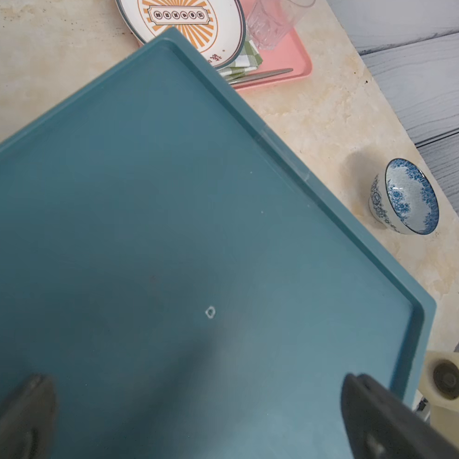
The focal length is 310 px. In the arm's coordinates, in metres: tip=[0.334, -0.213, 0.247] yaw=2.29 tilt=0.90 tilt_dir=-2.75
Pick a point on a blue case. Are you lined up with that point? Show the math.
Blue case: pixel (139, 257)
Going straight down, the gripper lands at: (167, 374)
Error right in the image ≈ -0.012 m
Error up in the image ≈ 0.039 m
Image right, in the arm's axes = (cos(yaw), sin(yaw)) = (cos(2.29), sin(2.29)) = (-0.659, 0.752)
Image up, in the arm's axes = (-sin(yaw), cos(yaw)) = (-0.752, -0.659)
Move = error right * image right + error up * image up = -0.012 * (-0.659, 0.752) + 0.039 * (-0.752, -0.659) = (-0.021, -0.035) m
Goal = tip + move = (0.334, -0.213) + (-0.021, -0.035) = (0.313, -0.248) m
Length of the move = sqrt((-0.021)^2 + (-0.035)^2) = 0.041 m
Lined up (within 0.02 m)? 0.041 >= 0.02, so no
